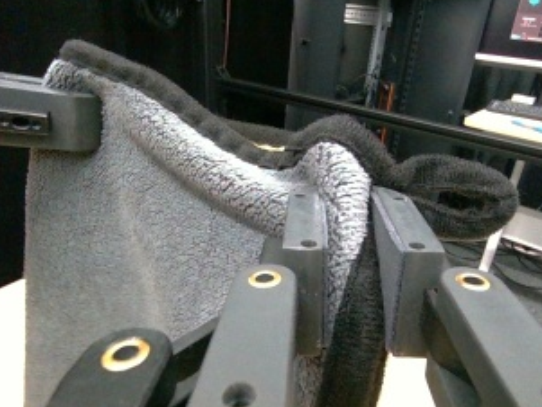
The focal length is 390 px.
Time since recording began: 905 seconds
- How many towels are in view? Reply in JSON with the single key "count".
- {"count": 1}
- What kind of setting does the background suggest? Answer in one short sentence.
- It looks like an indoor lab or workspace with dark equipment racks and a desk.
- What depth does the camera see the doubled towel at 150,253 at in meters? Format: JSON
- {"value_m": 0.17}
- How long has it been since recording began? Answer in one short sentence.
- It has been 905 seconds since recording began.
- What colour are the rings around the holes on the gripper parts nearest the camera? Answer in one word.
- Gold
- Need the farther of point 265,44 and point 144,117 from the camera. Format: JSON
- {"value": "point 265,44"}
